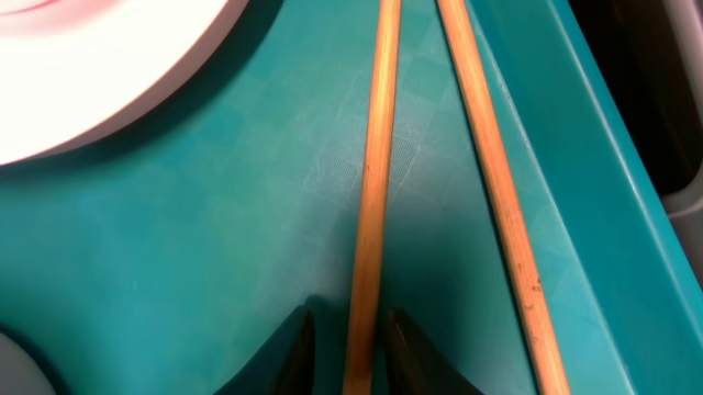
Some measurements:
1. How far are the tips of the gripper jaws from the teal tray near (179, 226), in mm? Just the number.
59
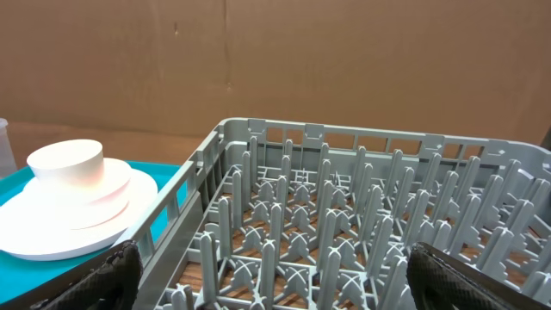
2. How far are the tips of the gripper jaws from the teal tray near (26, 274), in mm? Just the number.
337
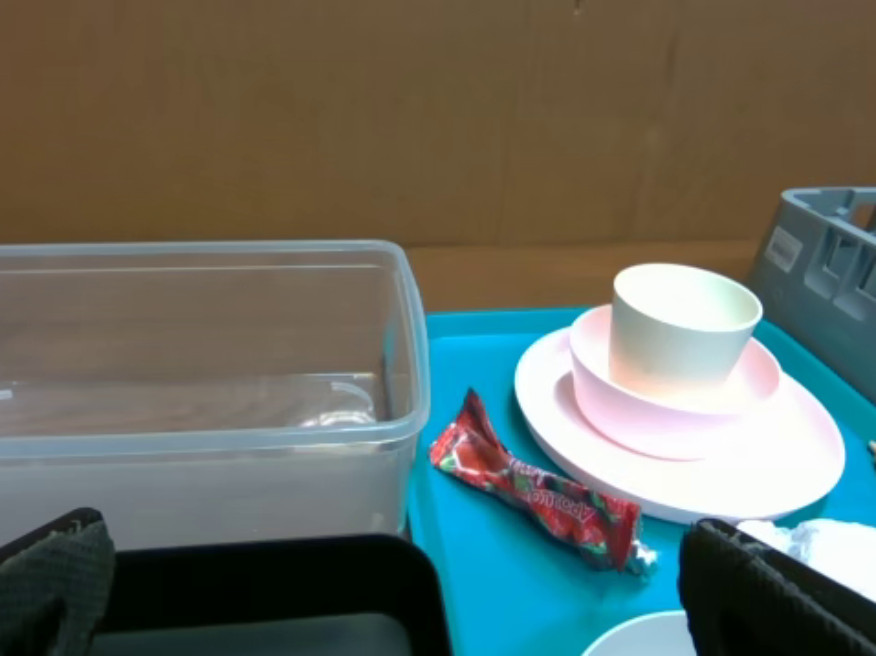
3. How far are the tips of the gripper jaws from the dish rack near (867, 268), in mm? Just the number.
438
